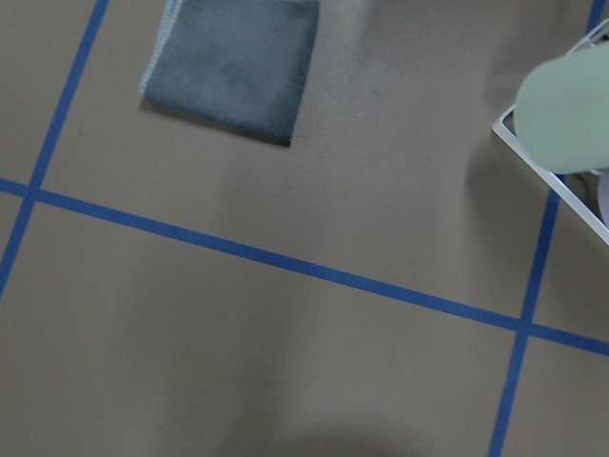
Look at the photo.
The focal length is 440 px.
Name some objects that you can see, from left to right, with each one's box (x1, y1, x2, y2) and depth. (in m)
- gray cloth: [140, 0, 319, 143], 0.344 m
- light green cup: [514, 43, 609, 174], 0.263 m

